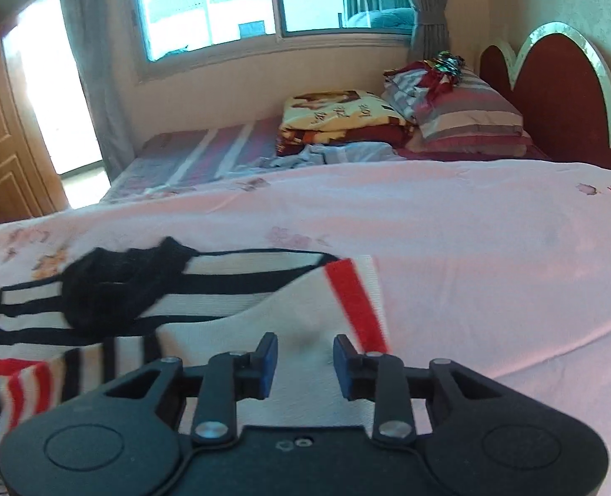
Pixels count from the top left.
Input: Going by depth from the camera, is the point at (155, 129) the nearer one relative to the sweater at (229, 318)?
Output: no
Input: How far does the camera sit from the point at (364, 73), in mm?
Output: 1463 mm
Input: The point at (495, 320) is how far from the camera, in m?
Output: 0.18 m
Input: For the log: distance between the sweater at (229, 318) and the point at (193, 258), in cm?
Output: 8 cm
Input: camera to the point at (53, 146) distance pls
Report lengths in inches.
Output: 99 in
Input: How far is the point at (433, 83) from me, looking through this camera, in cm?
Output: 99 cm
